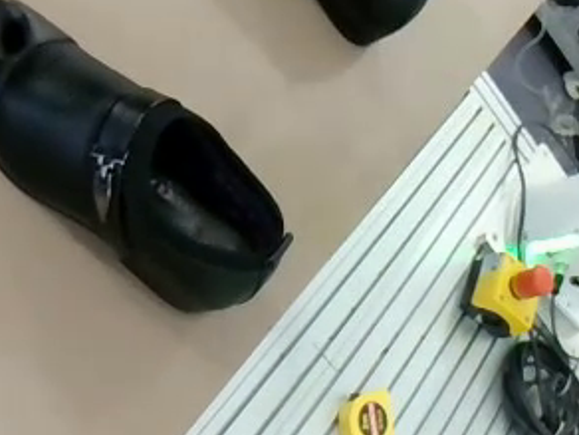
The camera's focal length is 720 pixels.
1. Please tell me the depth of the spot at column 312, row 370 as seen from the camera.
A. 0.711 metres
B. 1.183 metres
A
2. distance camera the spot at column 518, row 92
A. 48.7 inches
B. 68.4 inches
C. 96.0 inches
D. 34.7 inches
C
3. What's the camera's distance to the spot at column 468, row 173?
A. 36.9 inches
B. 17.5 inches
A
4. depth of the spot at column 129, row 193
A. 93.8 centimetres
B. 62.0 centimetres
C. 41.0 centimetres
C
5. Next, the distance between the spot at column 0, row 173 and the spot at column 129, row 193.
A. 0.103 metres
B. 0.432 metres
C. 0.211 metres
A
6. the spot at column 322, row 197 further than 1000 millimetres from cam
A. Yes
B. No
B
